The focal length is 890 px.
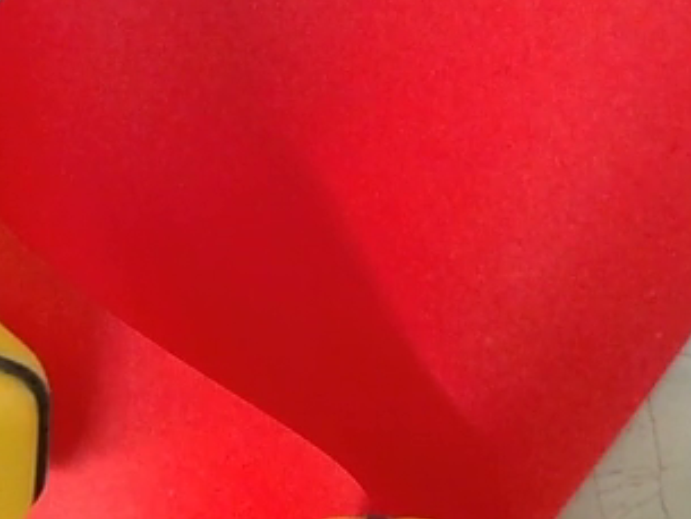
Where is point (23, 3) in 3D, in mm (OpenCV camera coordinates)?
(-46, -37, 128)

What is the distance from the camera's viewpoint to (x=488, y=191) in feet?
0.321

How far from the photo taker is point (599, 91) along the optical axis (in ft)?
0.302

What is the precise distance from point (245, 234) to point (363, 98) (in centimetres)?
2.2

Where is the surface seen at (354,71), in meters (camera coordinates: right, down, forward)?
(0.001, -0.022, 0.105)

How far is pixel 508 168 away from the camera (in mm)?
97

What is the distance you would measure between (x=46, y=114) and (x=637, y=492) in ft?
0.297

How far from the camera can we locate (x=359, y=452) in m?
0.105

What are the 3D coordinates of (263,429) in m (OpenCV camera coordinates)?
(-0.010, 0.020, 0.108)

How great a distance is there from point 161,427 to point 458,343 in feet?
0.129

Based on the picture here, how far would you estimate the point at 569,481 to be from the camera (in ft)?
0.317

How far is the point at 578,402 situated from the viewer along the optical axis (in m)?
0.095

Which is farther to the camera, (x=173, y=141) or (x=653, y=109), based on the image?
(x=173, y=141)

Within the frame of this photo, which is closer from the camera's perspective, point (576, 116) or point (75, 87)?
point (576, 116)

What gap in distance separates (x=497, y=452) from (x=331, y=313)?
0.081 ft

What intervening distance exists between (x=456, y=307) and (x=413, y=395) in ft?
0.037

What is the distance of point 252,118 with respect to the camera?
111 millimetres

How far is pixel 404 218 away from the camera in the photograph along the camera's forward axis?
0.336 ft

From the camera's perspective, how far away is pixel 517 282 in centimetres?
9.7
